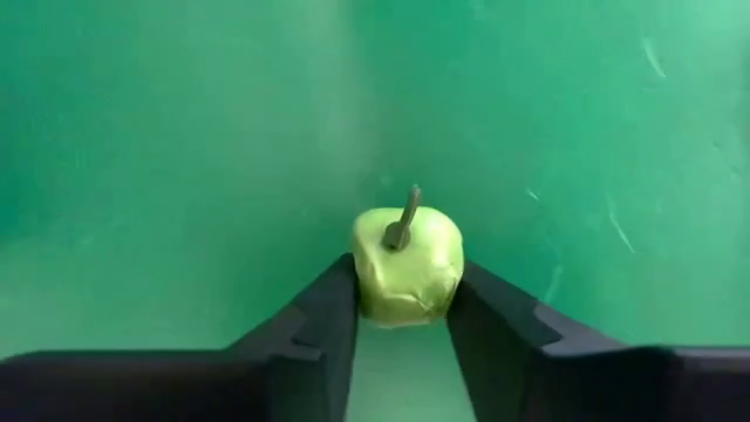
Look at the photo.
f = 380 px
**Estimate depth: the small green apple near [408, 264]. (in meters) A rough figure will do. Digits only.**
0.09

